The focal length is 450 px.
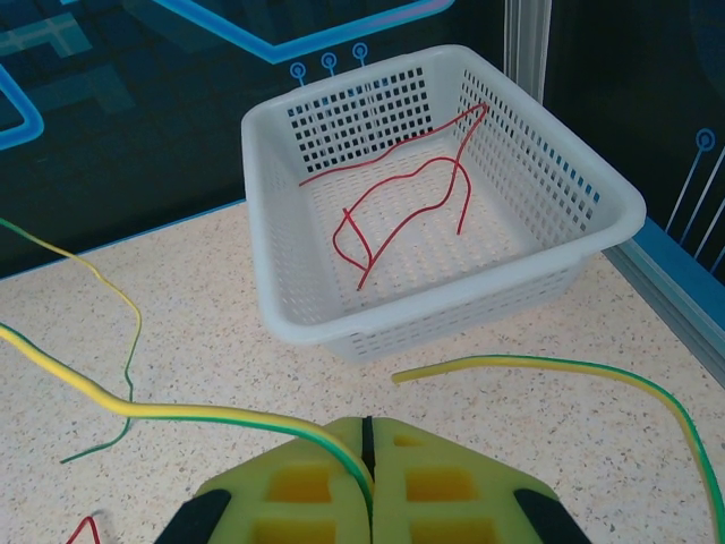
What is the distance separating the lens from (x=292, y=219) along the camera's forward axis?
0.440 m

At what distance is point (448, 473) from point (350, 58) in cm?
51.2

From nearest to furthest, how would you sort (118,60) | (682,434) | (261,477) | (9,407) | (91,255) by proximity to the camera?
(261,477)
(682,434)
(9,407)
(118,60)
(91,255)

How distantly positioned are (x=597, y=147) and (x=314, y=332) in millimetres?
381

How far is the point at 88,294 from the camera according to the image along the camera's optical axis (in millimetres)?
510

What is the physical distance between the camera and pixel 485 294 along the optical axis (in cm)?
27.4

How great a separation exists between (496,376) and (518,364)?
2.0 cm

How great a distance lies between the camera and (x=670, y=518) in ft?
0.846

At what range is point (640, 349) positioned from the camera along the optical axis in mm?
329

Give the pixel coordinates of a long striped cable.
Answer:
(204, 413)

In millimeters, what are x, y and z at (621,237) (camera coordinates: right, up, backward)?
(157, 24, -269)

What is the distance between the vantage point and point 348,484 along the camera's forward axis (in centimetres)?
6.6

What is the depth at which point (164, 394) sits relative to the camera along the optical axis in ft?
1.290

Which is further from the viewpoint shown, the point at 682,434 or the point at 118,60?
the point at 118,60

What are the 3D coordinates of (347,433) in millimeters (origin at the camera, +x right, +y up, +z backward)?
(-3, -29, -82)

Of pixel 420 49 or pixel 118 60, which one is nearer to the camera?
pixel 118 60

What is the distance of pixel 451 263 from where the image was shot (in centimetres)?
41.6

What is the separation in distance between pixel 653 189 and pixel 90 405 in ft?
1.818
